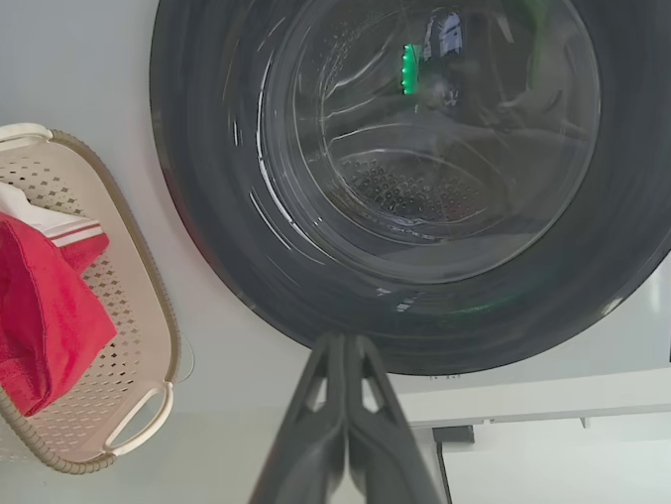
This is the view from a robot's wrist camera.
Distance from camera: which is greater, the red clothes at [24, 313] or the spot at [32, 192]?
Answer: The spot at [32, 192]
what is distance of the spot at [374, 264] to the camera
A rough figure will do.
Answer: 48 cm
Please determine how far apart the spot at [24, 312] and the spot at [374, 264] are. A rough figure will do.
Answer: 30 cm
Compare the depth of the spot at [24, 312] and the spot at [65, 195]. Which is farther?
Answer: The spot at [65, 195]
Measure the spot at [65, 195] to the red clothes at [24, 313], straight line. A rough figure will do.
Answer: 13 cm
